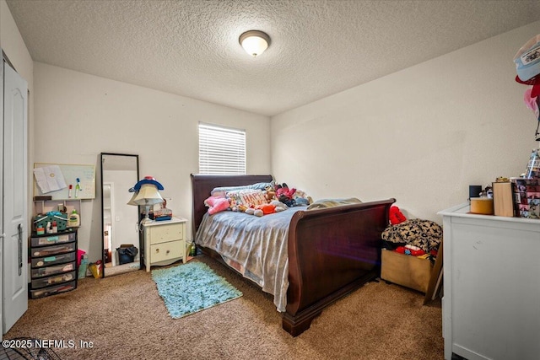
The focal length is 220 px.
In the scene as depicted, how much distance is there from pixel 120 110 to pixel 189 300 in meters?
2.66

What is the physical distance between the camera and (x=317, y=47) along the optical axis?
2330 millimetres

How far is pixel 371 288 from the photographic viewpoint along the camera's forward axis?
2.39 metres

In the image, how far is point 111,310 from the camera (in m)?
2.00

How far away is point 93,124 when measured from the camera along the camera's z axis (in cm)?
291

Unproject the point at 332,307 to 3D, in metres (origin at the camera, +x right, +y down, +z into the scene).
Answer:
(0.57, 1.16, 2.03)

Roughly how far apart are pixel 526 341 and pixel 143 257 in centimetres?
357

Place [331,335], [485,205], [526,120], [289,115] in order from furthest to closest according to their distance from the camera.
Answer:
[289,115], [526,120], [331,335], [485,205]

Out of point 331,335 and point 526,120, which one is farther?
point 526,120

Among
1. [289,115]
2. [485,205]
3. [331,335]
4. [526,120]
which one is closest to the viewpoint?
[485,205]

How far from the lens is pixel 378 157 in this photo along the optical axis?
3064 millimetres

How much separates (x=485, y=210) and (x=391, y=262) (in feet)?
4.52

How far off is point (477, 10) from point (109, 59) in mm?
3587

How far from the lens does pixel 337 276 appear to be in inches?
82.9

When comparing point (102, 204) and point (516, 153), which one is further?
point (102, 204)

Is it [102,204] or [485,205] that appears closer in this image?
[485,205]

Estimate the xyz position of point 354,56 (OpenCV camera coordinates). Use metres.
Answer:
(0.95, -1.39, 2.51)

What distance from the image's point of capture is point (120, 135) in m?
3.10

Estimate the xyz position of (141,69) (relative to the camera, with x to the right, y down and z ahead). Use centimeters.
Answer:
(-159, -137, 277)

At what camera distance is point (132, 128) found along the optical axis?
319cm

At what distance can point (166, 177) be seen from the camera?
3471mm

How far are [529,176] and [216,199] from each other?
319 cm

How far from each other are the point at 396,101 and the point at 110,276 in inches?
166
